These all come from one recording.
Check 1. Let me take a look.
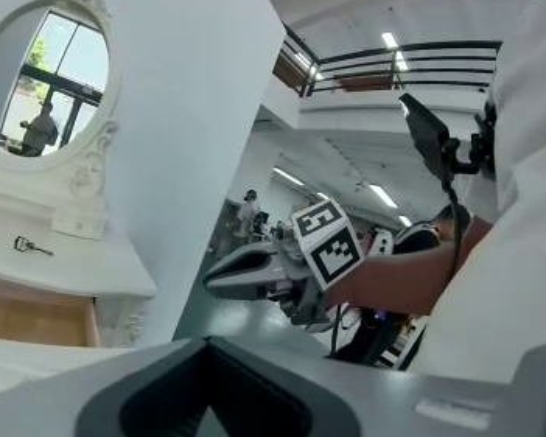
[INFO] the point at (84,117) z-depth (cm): 65
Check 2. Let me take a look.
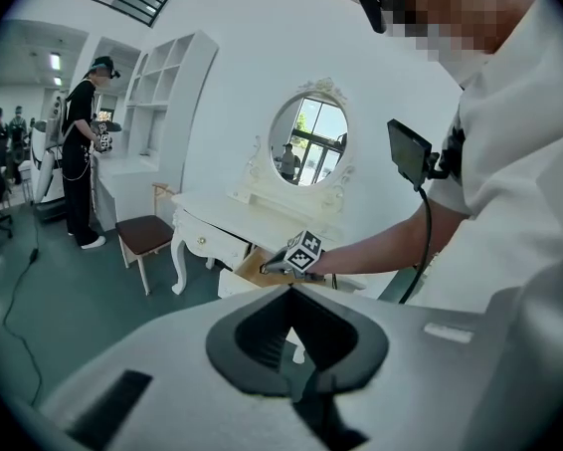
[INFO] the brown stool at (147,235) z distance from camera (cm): 83
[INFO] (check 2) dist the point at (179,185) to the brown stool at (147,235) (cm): 60
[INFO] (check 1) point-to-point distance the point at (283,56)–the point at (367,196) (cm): 355
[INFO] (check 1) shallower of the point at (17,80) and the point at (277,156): point at (17,80)
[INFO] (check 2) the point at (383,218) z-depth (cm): 83
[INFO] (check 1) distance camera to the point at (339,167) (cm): 519
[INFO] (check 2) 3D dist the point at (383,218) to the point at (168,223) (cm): 163
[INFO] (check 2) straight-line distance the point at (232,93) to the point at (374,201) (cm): 126
